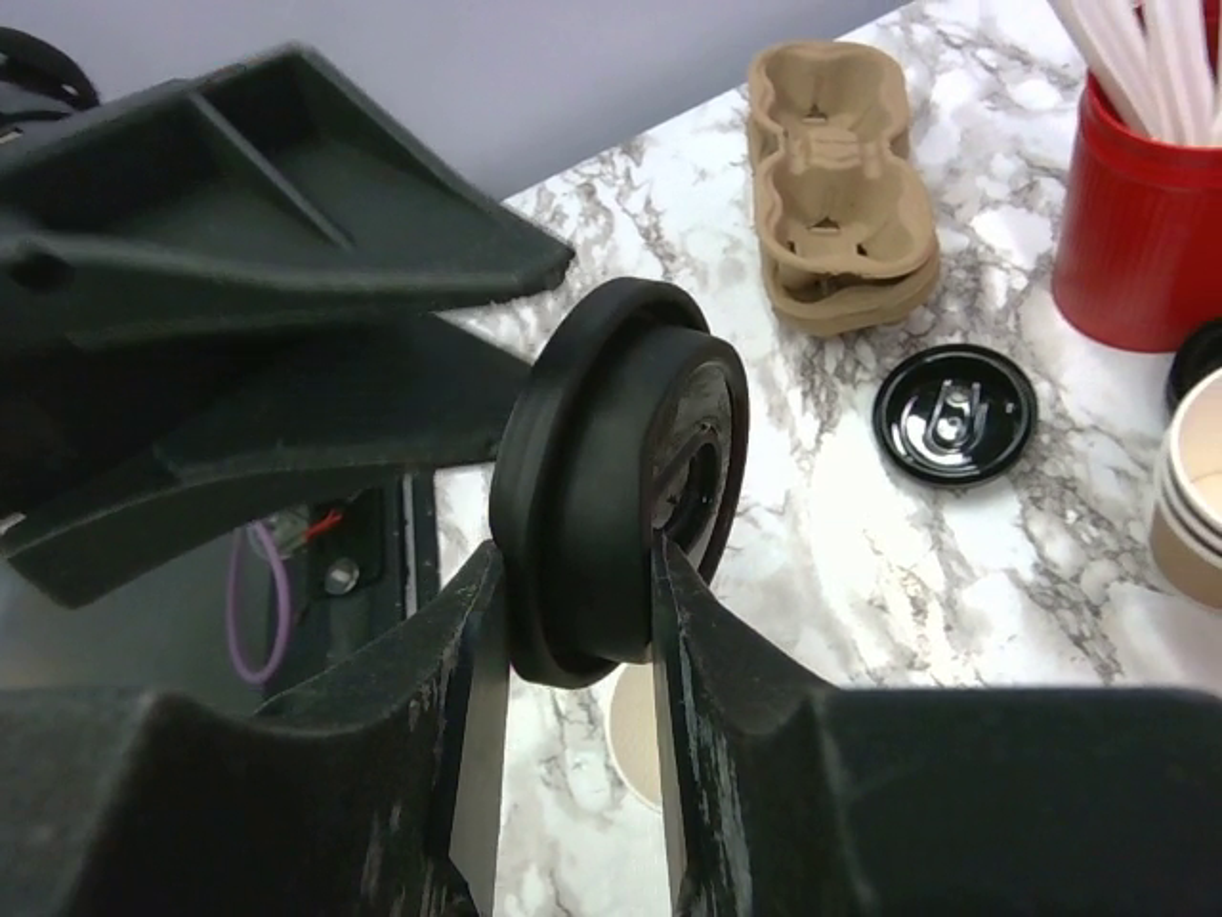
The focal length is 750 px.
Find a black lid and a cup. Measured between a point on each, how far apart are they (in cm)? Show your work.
Black lid: pixel (957, 409), depth ≈ 45.0 cm
Cup: pixel (1186, 524), depth ≈ 29.8 cm
Difference across the image ≈ 6.1 cm
Depth difference = 45.0 − 29.8 = 15.2 cm
Distance = √(difference across the image² + depth difference²) = √(6.1² + 15.2²) = 16.4 cm
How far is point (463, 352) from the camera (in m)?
0.156
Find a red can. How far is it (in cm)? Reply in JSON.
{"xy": [1138, 253], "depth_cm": 37.4}
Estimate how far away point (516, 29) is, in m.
0.626
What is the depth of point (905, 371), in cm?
45.7
